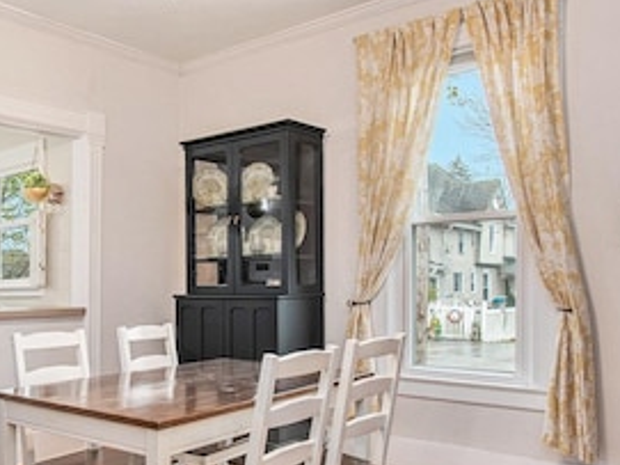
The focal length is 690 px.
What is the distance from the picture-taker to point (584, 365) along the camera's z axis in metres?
3.36

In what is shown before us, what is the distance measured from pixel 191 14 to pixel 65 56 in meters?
0.84

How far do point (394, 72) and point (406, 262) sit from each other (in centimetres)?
106

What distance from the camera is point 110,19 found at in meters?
4.06

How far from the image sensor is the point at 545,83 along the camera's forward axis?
3.54 m

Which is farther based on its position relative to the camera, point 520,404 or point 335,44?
point 335,44

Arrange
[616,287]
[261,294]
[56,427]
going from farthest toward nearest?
[261,294] → [616,287] → [56,427]

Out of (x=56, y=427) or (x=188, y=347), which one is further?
(x=188, y=347)

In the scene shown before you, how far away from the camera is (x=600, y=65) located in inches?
137

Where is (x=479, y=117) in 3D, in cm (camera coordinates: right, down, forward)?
(87, -61, 393)

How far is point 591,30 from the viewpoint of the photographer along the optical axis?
3519mm

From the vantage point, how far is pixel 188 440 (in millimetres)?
1808

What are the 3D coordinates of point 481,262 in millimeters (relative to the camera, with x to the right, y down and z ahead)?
(879, 165, 3862)

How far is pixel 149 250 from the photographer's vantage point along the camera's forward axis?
466 centimetres

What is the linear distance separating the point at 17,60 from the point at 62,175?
1.12 meters

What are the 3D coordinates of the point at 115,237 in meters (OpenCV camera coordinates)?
(-1.31, 0.03, 4.42)

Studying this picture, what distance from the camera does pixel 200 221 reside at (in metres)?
4.50

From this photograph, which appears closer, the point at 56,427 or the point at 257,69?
the point at 56,427

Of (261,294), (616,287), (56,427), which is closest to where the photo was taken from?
(56,427)

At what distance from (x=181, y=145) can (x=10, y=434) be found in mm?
2963

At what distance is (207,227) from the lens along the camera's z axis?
4465 millimetres

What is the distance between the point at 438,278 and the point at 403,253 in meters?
0.23

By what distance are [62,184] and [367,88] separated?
2.28 metres
